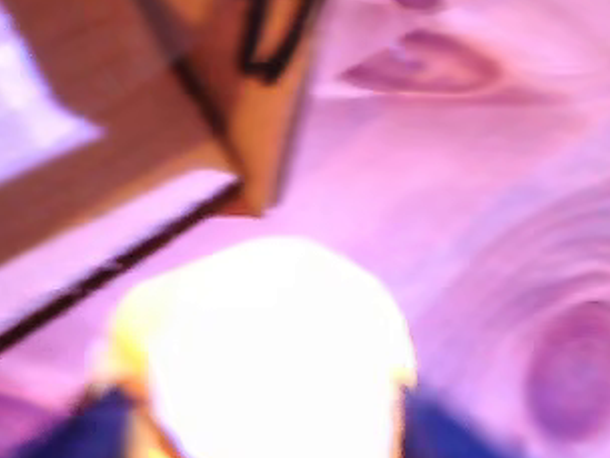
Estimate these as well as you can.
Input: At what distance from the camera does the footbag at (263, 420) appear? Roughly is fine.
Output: Maybe 10 cm.
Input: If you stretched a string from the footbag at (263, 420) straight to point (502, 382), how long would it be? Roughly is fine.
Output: 8 cm
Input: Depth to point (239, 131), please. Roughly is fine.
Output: About 18 cm from the camera.
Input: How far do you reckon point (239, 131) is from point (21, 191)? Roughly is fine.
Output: Roughly 4 cm in a straight line.
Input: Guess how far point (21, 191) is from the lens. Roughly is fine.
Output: Approximately 17 cm.
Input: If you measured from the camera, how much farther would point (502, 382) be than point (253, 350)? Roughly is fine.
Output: Point (502, 382) is farther by 6 cm.
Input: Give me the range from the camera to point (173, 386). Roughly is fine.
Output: Roughly 10 cm.
